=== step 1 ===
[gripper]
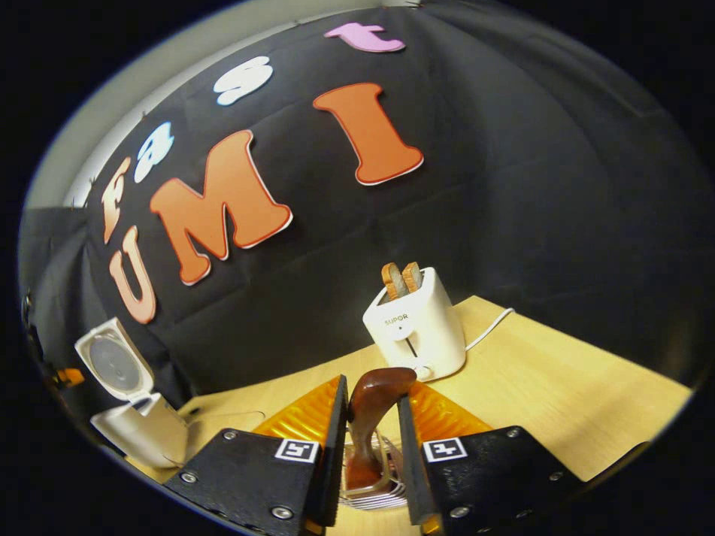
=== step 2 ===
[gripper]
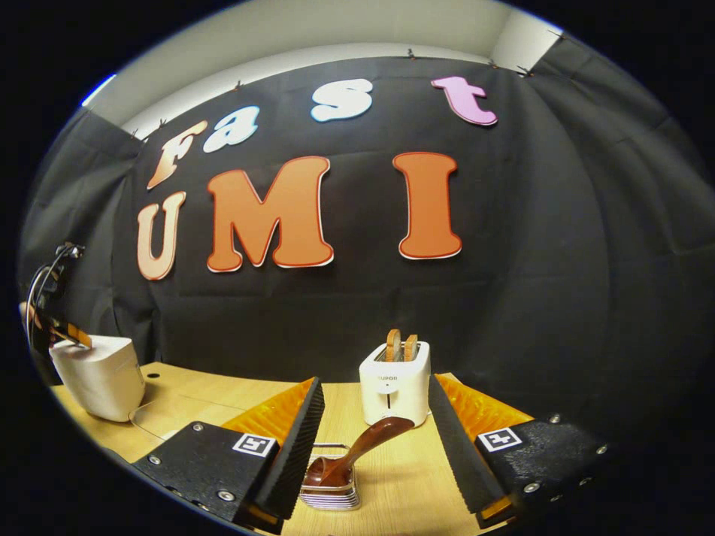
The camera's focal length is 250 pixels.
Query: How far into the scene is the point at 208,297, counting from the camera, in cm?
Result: About 51cm.
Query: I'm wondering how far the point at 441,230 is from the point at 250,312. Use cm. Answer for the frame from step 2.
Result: Around 47cm, point to point.
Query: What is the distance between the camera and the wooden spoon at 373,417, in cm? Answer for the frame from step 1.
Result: It's about 11cm away.
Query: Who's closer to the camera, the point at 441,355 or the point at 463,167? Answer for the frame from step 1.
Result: That's the point at 441,355.
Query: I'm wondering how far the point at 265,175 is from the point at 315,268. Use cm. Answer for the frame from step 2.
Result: approx 27cm
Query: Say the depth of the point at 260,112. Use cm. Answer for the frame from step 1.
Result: Maybe 45cm.
